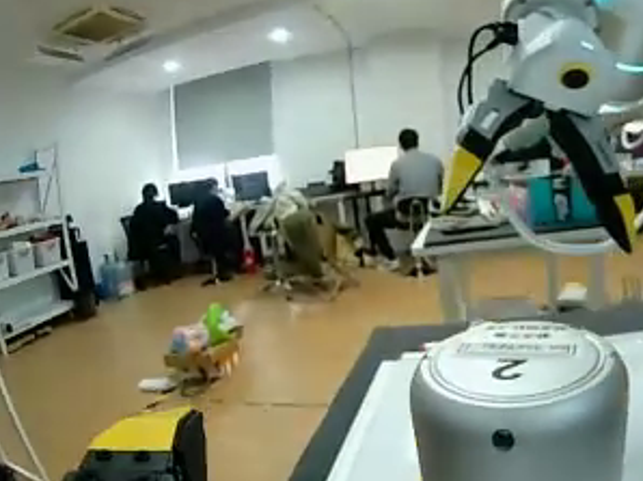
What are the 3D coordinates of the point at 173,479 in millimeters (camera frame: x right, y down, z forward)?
(-32, 45, 77)

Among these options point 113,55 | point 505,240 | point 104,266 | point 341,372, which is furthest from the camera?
point 104,266

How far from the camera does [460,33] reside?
14.484 feet

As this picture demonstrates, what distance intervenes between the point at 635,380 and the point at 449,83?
183.62 inches

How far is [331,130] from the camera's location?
16.240 ft

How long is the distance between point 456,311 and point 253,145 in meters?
4.134

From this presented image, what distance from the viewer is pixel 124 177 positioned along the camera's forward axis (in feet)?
17.217

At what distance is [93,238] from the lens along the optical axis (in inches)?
193.02

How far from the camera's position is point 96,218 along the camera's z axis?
4.936 meters

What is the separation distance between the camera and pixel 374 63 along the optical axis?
4.723 m

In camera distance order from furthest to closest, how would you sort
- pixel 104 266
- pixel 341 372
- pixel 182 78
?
pixel 182 78, pixel 104 266, pixel 341 372

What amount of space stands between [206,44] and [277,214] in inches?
79.28

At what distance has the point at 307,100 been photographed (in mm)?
4973

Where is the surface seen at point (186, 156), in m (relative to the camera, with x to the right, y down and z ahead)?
(-1.703, -0.975, 5.397)

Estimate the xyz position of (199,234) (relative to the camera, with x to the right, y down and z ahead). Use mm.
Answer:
(-1441, -62, 5217)

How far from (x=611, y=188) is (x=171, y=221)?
5564mm

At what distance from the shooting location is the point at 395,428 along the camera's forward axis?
0.405 metres

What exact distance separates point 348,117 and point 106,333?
328.7cm

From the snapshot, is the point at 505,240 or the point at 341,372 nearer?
the point at 505,240

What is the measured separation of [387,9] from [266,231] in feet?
7.870

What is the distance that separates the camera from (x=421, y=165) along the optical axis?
12.934 feet

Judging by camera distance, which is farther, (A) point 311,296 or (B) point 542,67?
(A) point 311,296

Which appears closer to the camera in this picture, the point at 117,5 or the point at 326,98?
the point at 117,5
